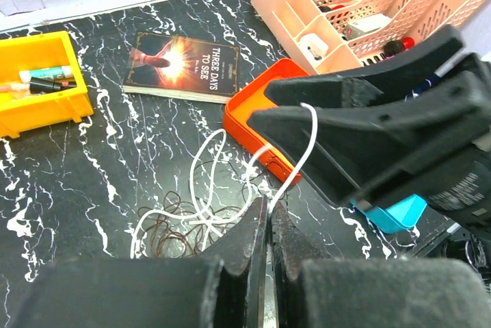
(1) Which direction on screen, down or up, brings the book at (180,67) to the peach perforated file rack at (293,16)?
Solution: Up
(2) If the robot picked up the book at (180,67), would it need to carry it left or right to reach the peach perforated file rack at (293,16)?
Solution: Right
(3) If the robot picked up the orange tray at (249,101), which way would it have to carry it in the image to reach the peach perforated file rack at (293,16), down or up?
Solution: Up
